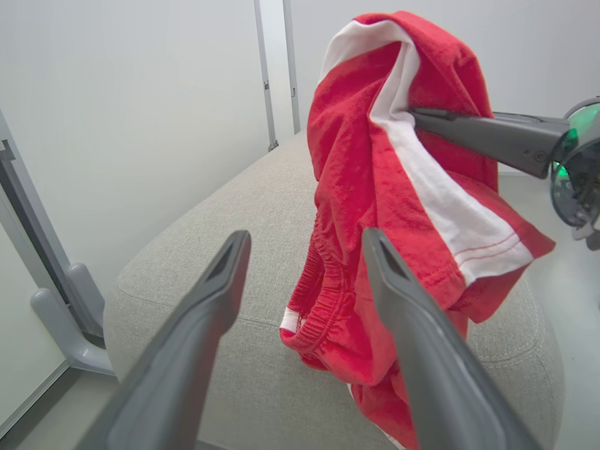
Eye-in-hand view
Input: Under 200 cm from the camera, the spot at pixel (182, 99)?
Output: yes
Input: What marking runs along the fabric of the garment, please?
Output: A wide white stripe
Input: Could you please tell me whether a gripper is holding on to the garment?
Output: Yes, a gripper is holding the garment.
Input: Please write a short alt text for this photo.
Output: A robot gripper holds up a red and white garment over a rounded grey surface, with another gripper's fingers open in the foreground.
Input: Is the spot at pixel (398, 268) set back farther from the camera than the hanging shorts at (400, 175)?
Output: no
